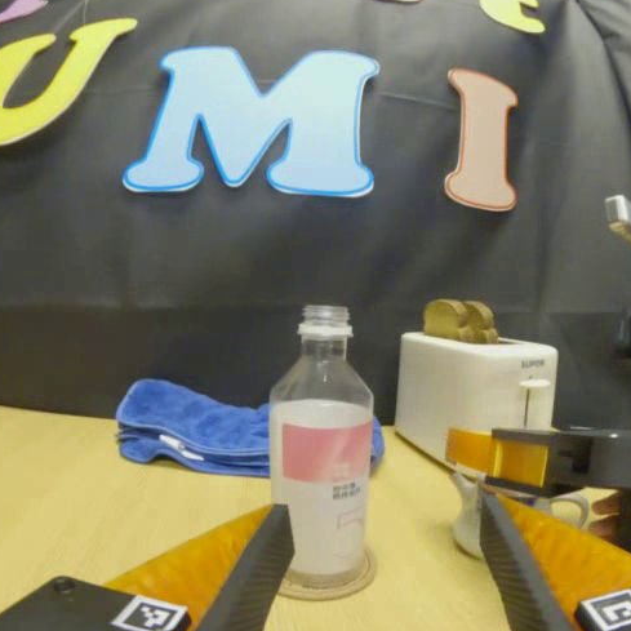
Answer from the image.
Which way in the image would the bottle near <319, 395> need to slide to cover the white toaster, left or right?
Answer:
Right
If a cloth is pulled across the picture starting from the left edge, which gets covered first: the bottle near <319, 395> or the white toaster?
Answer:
The bottle
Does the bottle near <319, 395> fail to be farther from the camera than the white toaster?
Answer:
Yes
